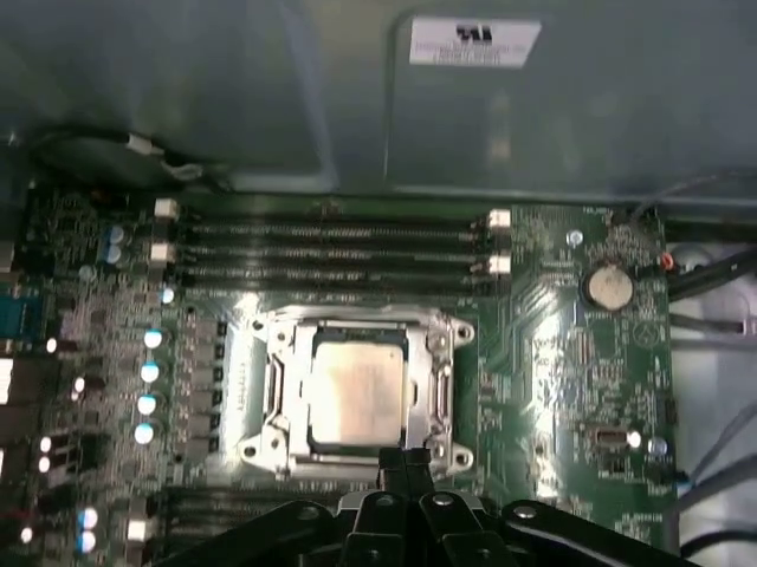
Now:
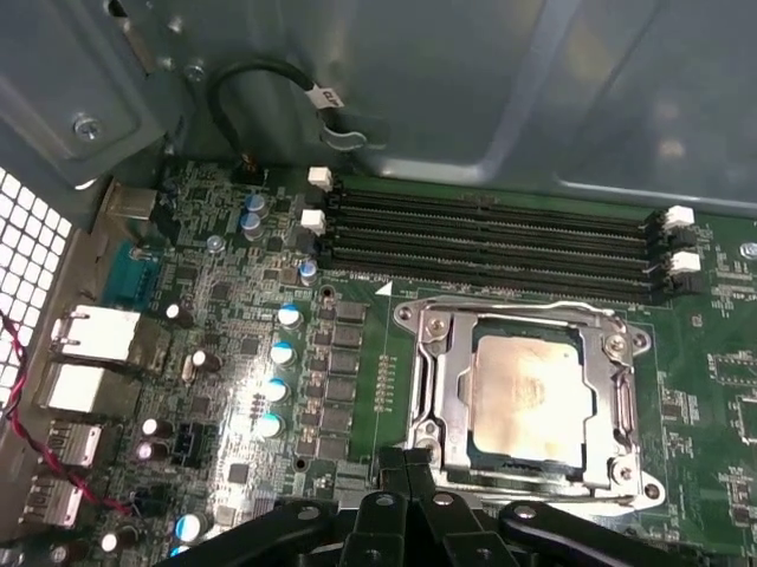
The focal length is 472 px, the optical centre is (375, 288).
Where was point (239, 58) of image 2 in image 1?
[49, 126]
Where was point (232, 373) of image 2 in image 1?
[115, 389]
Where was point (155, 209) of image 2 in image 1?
[17, 258]
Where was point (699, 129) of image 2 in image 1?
[492, 152]
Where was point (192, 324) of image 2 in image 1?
[76, 349]
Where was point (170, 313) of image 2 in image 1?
[50, 348]
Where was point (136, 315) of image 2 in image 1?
[10, 363]
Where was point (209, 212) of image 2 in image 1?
[79, 241]
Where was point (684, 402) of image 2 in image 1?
[499, 383]
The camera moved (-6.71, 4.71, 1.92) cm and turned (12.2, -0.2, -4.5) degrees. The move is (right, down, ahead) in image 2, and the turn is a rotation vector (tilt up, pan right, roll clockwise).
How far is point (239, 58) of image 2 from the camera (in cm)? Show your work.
Same point in image 1: (49, 126)
Lens distortion: small
With the camera's turn undone = (49, 126) rotated by (-12.2, 0.2, 4.5) degrees = (78, 209)
Parallax in x = 78 - 239 = -161 px
Pixels from centre = 78 - 375 = -297 px
Depth = (focal length · move right - pixels from centre · move ahead) / parallax = (472 · (-6.71) - (-297) · 1.92) / (-161) = (-3167.12 - (-570.24)) / (-161) = -2596.88 / (-161) = 16.1 cm
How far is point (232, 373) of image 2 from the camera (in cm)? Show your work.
Same point in image 1: (115, 389)
Lens distortion: small
With the camera's turn undone = (115, 389) rotated by (-12.2, 0.2, 4.5) degrees = (88, 478)
Parallax in x = 88 - 232 = -144 px
Pixels from centre = 88 - 375 = -287 px
Depth = (focal length · move right - pixels from centre · move ahead) / parallax = (472 · (-6.71) - (-287) · 1.92) / (-144) = (-3167.12 - (-551.04)) / (-144) = -2616.08 / (-144) = 18.2 cm
